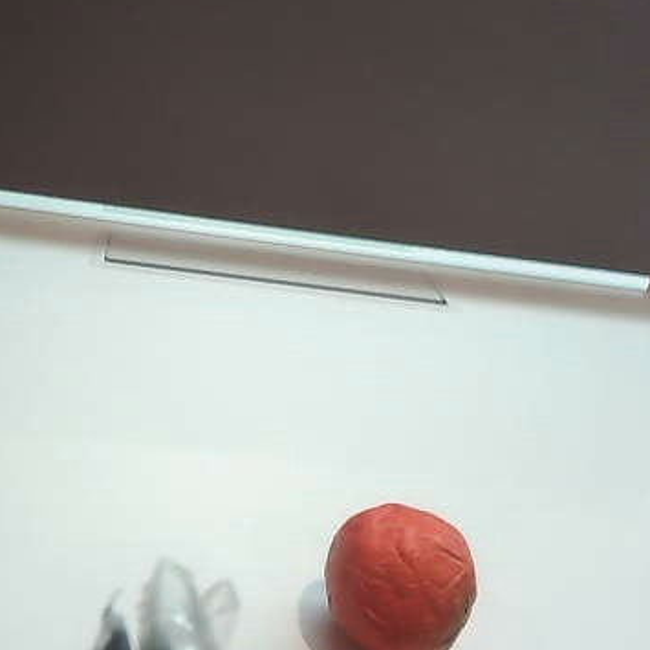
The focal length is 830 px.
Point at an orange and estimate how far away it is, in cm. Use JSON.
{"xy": [401, 570], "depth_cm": 38.8}
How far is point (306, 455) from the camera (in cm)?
57.8
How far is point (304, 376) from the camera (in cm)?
68.7
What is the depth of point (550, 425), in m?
0.68
